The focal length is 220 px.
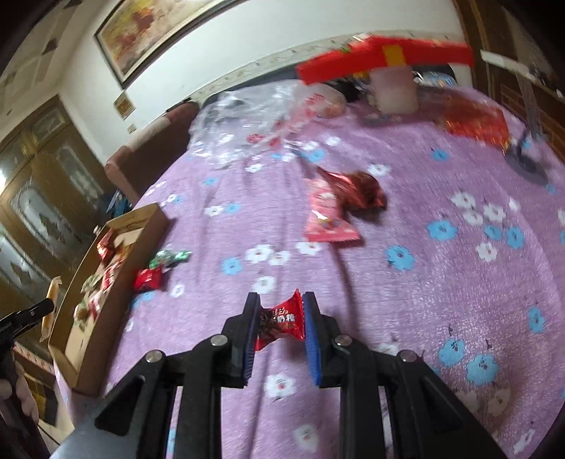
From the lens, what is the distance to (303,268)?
172 millimetres

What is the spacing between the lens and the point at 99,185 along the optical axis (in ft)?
7.702

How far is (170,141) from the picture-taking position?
135.9 cm

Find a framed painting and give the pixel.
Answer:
(148, 31)

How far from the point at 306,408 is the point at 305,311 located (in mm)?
65

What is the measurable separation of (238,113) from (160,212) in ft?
0.675

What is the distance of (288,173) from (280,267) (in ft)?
0.458

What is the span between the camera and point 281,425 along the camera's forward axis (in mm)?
97

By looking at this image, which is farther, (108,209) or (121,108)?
(108,209)

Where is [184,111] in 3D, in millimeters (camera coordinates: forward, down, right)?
(1450, -1101, -789)

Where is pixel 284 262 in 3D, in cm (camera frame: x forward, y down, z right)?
(18.3, 1.6, 0.5)

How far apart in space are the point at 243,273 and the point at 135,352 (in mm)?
152

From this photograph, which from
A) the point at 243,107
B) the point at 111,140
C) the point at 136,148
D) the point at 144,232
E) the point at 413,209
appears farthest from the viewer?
the point at 111,140

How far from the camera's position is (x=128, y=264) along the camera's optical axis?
23.5cm

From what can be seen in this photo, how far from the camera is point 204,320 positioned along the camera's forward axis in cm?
17.3

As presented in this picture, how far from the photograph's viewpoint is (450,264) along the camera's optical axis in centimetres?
12.1

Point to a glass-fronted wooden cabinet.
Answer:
(46, 184)

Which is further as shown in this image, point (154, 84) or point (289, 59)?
point (154, 84)

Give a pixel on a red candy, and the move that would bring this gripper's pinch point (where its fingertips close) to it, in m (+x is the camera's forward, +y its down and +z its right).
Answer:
(280, 323), offset (-0.014, 0.008, 0.000)

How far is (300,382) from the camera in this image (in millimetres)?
114
